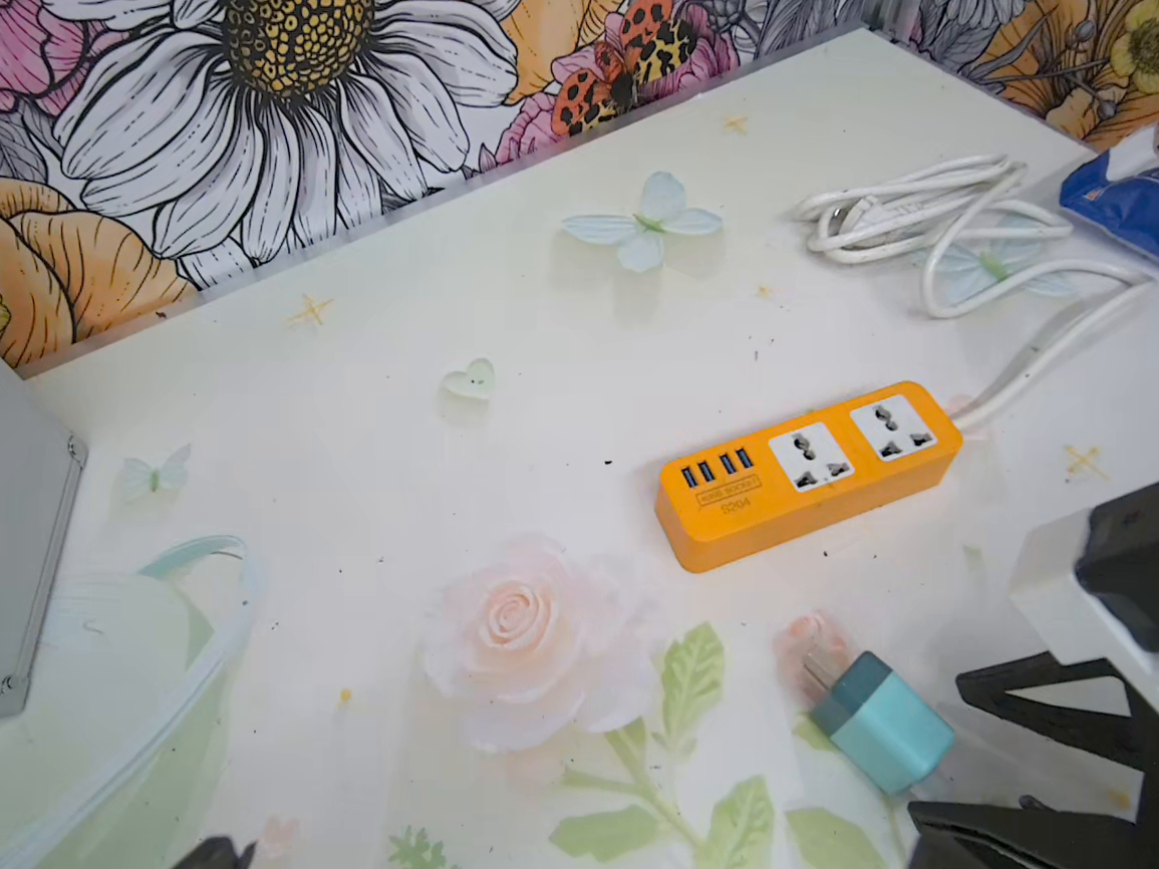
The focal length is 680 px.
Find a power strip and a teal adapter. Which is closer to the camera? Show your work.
Power strip: at (765, 488), depth ≈ 34.8 cm
Teal adapter: at (872, 713), depth ≈ 27.5 cm
Depths: 27.5 < 34.8
Closer: teal adapter
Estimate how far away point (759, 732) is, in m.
0.313
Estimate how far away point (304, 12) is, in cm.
43.8
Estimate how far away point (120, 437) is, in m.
0.424
